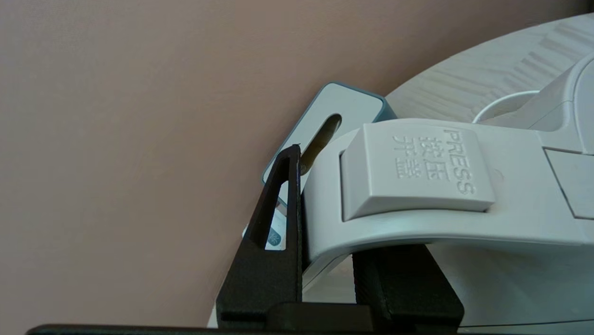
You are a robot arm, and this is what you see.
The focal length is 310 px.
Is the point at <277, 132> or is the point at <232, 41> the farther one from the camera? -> The point at <277, 132> lies farther out.
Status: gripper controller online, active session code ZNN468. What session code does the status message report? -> ZNN468
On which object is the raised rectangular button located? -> On the white plastic appliance
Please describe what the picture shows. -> A black gripper is positioned at a white plastic appliance with a raised button, with a pale, blue-edged object behind it on a light round surface against a plain pinkish-beige background.
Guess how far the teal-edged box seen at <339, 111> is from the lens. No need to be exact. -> 0.43 meters.
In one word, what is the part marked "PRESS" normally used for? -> Opening
